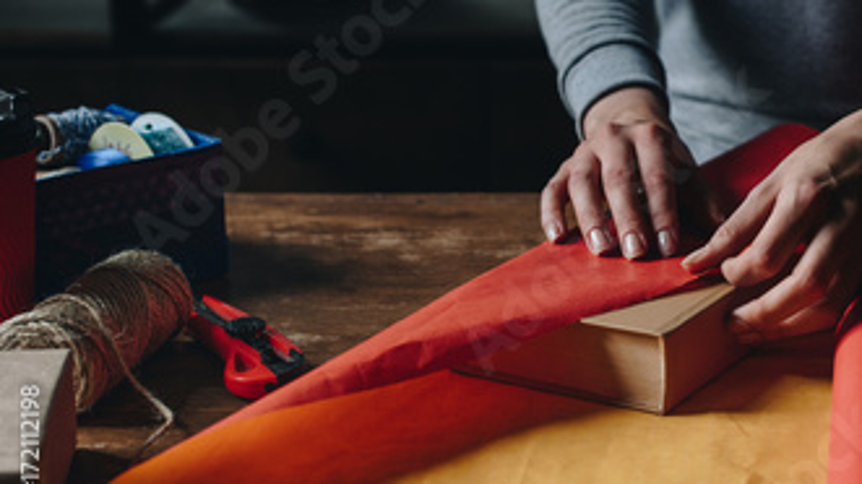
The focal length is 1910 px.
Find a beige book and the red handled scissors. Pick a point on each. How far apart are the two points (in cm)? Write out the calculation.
Beige book: pixel (628, 352), depth ≈ 131.7 cm
Red handled scissors: pixel (246, 347), depth ≈ 139.7 cm
Gap across the image ≈ 28.1 cm
Depth gap = 139.7 - 131.7 = 8.0 cm
Straight-line distance = sqrt(gap across the image^2 + depth gap^2) = sqrt(28.1^2 + 8.0^2) = 29.2 cm
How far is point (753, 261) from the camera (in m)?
1.415
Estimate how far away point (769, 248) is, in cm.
141.7
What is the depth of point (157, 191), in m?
1.535
